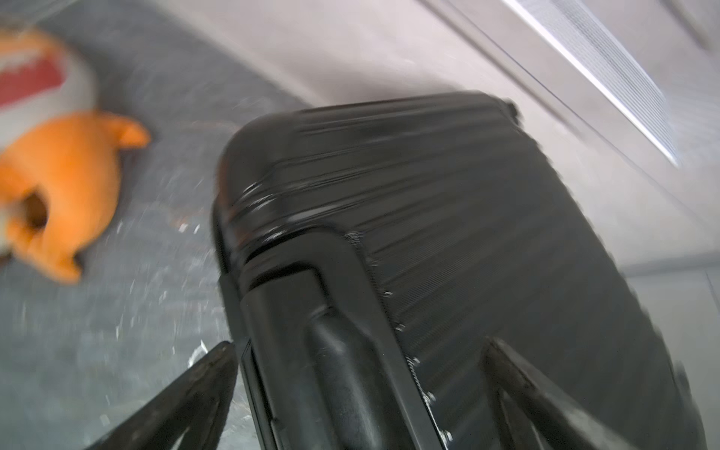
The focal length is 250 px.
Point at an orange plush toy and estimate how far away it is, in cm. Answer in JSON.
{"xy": [61, 141], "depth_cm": 23.2}
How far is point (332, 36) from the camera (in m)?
0.382
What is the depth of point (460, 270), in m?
0.180
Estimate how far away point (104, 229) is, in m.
0.261
